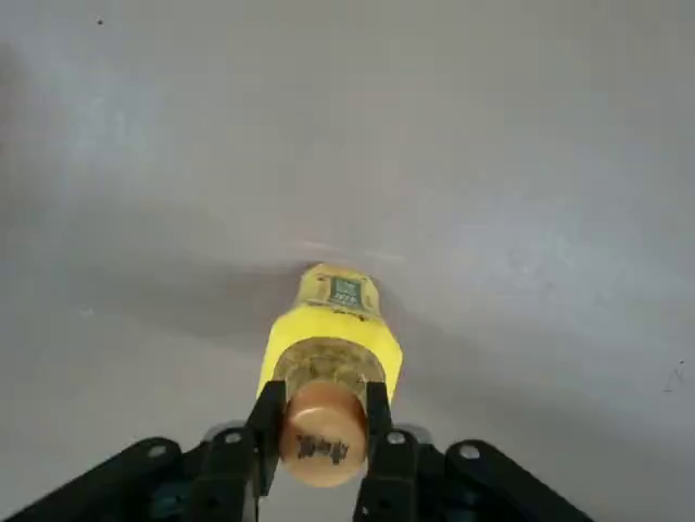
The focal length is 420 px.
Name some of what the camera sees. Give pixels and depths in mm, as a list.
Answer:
- drink [330, 325]: 184 mm

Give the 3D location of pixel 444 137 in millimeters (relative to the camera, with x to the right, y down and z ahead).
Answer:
(78, -105, 342)

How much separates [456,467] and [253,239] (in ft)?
0.882

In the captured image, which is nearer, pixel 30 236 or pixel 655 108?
pixel 30 236

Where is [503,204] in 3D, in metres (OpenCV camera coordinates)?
(0.128, -0.052, 0.350)

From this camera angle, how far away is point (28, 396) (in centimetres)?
33.7

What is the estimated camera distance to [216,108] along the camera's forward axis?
0.328 metres

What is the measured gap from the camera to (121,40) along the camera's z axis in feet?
1.046

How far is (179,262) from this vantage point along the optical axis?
33.6cm

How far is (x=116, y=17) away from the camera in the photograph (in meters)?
0.317

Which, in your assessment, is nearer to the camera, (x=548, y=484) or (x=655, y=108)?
(x=655, y=108)

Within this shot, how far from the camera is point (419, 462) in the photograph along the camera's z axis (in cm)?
10.5

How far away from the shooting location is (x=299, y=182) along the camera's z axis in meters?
0.337

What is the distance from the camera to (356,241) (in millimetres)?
345

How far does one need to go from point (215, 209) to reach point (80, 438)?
0.719ft

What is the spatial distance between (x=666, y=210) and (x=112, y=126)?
463mm

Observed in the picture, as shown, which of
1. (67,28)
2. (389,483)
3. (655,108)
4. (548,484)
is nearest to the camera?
(389,483)

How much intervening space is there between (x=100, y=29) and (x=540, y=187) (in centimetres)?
36.8
